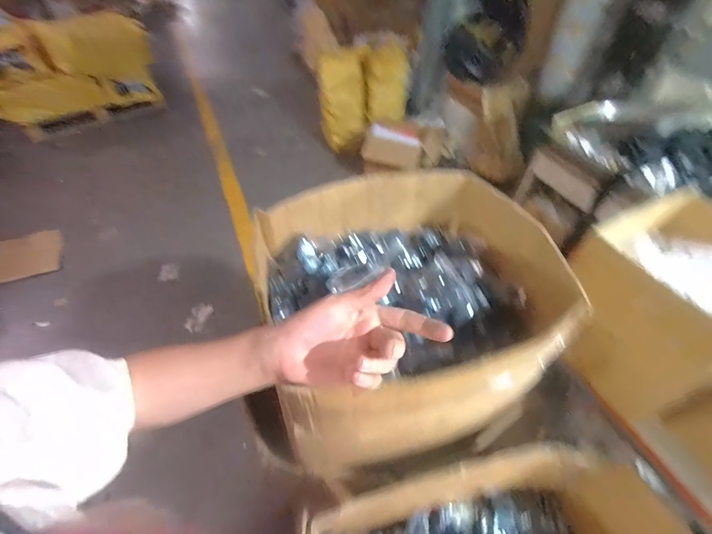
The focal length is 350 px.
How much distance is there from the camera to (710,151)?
1.06 metres

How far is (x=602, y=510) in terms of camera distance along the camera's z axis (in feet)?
2.27

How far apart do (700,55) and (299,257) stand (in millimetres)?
1534

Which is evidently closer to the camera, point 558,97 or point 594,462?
point 594,462

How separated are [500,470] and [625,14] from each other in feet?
7.74

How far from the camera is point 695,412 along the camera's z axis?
514mm

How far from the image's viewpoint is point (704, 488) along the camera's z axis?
1.716 feet

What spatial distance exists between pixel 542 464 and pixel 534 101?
2.30 m

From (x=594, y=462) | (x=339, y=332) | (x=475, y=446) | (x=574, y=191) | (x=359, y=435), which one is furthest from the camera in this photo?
(x=574, y=191)

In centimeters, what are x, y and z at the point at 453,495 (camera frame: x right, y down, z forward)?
(21.4, 50.3, 76.4)

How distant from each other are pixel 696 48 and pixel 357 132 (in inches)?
73.38

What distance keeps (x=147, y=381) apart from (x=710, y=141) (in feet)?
5.05

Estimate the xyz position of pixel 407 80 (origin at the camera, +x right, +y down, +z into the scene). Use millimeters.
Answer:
(381, -1371, 2556)

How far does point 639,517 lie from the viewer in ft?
2.14

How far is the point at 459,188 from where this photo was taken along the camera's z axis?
68.9 cm

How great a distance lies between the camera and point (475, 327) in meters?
0.61

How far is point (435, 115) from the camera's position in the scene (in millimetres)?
2464

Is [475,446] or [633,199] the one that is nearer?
[475,446]

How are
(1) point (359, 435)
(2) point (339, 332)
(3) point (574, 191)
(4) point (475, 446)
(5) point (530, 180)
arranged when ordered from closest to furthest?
(2) point (339, 332) < (1) point (359, 435) < (4) point (475, 446) < (3) point (574, 191) < (5) point (530, 180)

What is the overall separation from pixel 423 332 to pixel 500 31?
8.922 feet

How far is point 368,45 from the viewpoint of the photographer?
2427 mm

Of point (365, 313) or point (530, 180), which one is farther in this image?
point (530, 180)

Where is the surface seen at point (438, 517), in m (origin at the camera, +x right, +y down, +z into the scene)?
(0.177, 0.537, 0.744)
